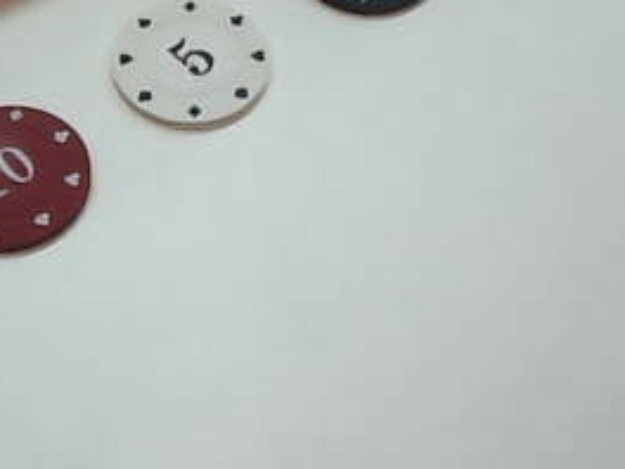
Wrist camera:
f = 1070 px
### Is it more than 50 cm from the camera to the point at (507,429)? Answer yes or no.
No.

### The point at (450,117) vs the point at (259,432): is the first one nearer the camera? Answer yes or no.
No.

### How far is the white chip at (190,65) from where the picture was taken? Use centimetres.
The white chip at (190,65) sits about 25.9 cm away.

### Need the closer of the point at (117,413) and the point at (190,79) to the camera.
The closer one is the point at (117,413).

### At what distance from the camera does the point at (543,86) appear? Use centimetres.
Somewhere near 26.5 cm.

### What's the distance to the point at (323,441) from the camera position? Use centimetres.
21.4 cm from the camera.

